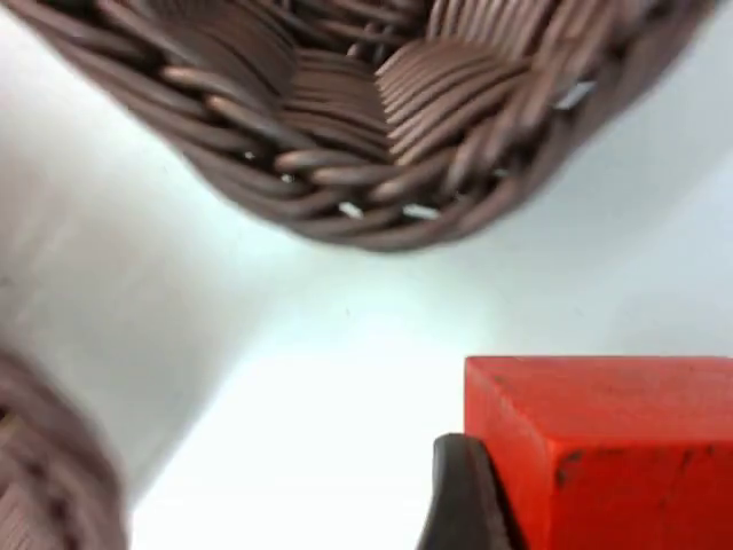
Q: From the camera, how far is the surface at x=416, y=42? In m, please.
A: 0.155 m
Q: Which is closer: the red cube seen at x=619, y=447, the surface at x=489, y=453?
A: The red cube seen at x=619, y=447
Q: Determine whether the surface at x=164, y=520 is located at a distance greater than 0.3 m from the camera. (Y/N)
A: N
